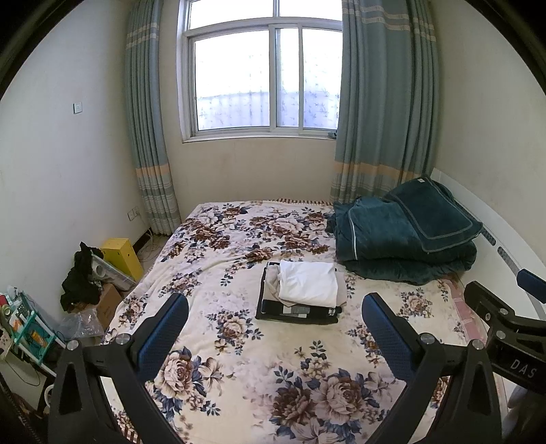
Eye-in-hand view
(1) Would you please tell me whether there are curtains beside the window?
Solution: Yes, there are.
(2) Depth of the white garment at column 309, row 282 from the viewer? No need to be exact.
Solution: 74 cm.
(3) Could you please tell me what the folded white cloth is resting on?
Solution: It is resting on a dark folded item on the bed.
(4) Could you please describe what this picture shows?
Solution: A bedroom seen from above a bed with a floral cover, with folded fabric and a dark quilt on it, a window with long curtains behind, and black and blue gripper parts in the foreground.
